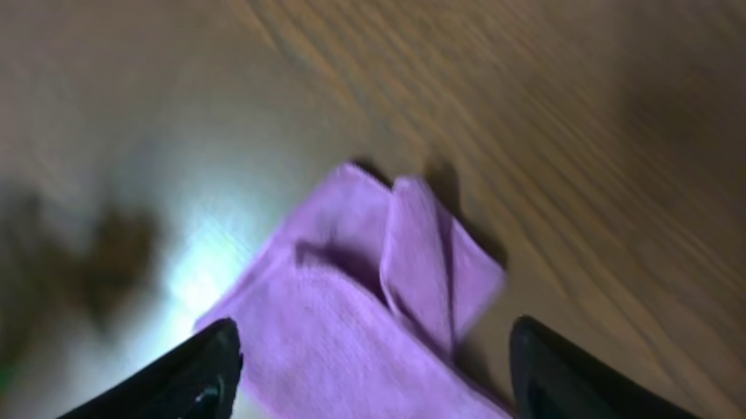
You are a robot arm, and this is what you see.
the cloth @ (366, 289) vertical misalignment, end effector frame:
9 centimeters down
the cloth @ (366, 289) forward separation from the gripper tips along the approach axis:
14 centimeters
